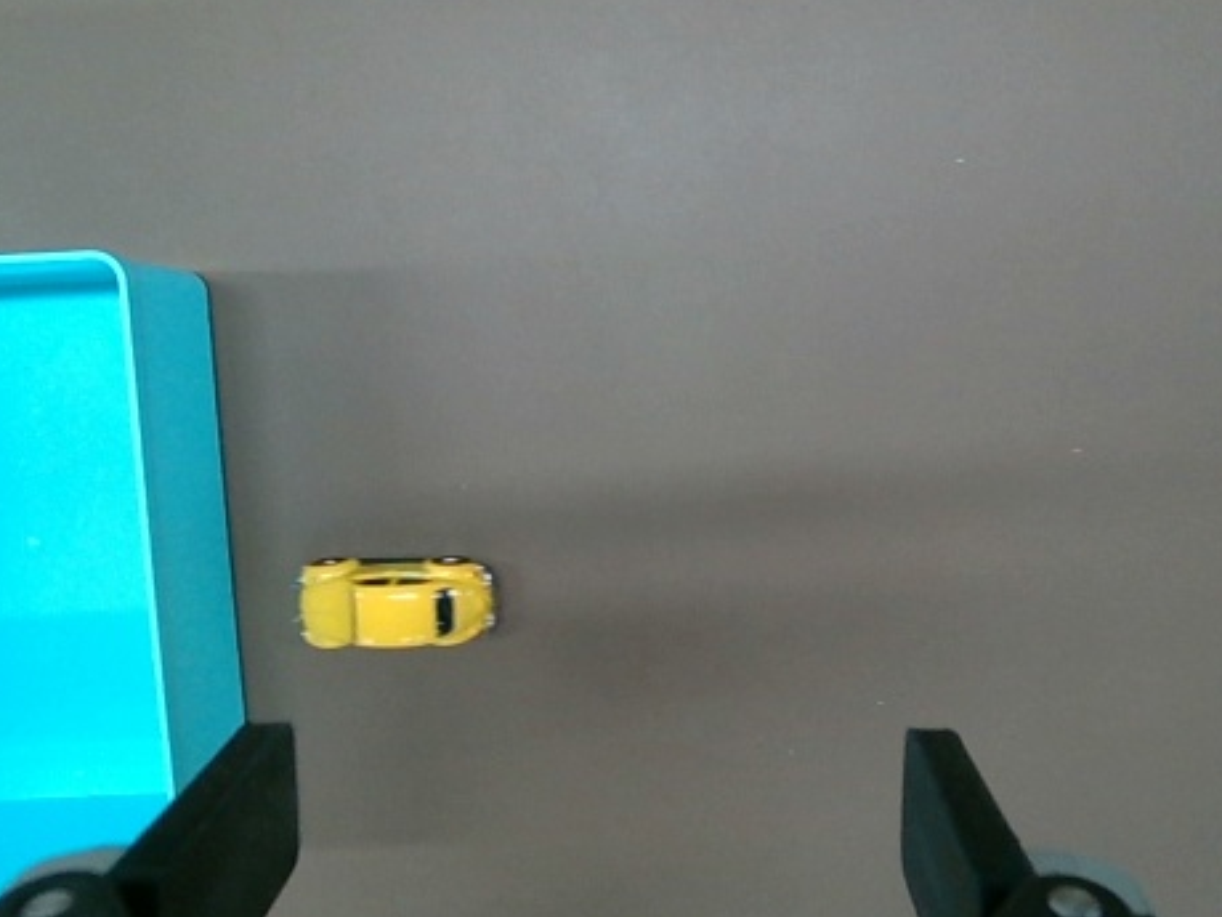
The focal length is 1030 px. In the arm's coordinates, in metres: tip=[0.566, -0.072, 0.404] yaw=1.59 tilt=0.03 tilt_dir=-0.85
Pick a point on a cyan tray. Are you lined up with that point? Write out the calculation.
Cyan tray: pixel (189, 506)
Spot straight below the gripper: (669, 390)
Offset right in the picture: about -0.243 m
Offset up in the picture: about -0.045 m
Picture right, in the arm's axes = (cos(yaw), sin(yaw)) = (cos(1.59), sin(1.59)) = (-0.019, 1.000)
Picture up, in the arm's axes = (-sin(yaw), cos(yaw)) = (-1.000, -0.019)
Move = offset right * picture right + offset up * picture up = -0.243 * (-0.019, 1.000) + (-0.045) * (-1.000, -0.019) = (0.050, -0.242) m
New position = tip + move = (0.566, -0.072) + (0.050, -0.242) = (0.616, -0.314) m
Length of the move = sqrt(0.050^2 + (-0.242)^2) = 0.247 m
Lined up (within 0.02 m)? 0.247 >= 0.02, so no
